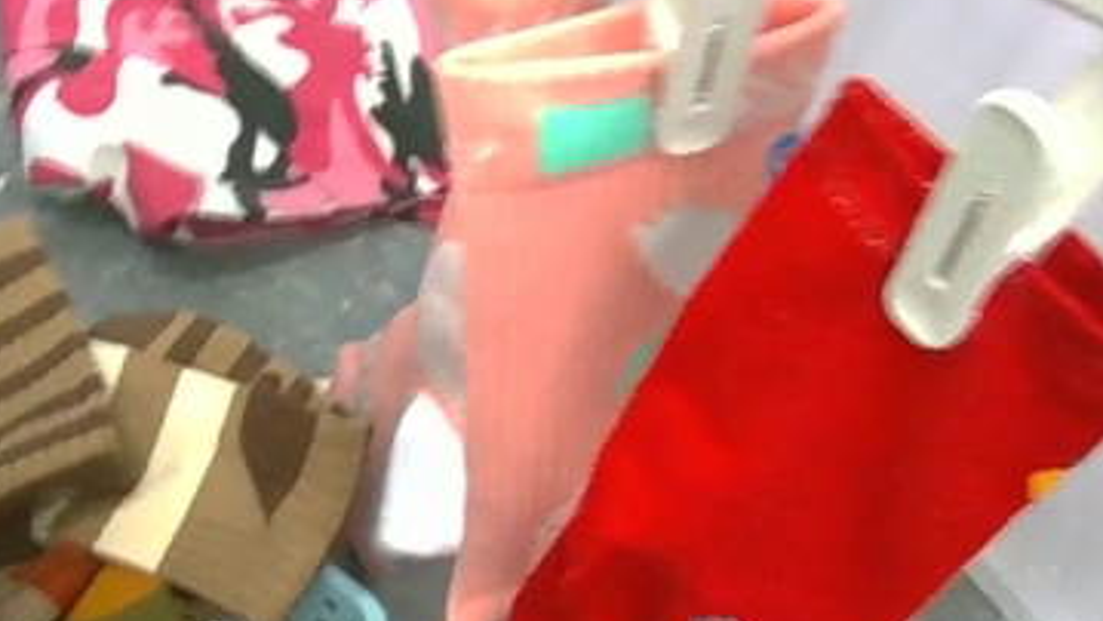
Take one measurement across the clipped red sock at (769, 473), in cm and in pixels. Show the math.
Actual size ~ 7.3 cm
Edges: (658, 357), (907, 617)
Size in the image = sqrt((907 - 658)**2 + (617 - 357)**2) = 360 px
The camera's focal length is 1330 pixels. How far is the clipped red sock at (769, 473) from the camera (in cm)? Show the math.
Distance from the camera = focal length * actual size / size in the image = 1330 * 7.3 / 360 = 27.0 cm
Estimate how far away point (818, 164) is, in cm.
22.9
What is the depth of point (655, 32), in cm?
24.3
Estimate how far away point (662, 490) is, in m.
0.28
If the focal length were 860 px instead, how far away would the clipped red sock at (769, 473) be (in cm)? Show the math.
Distance from the camera = focal length * actual size / size in the image = 860 * 7.3 / 360 = 17.4 cm
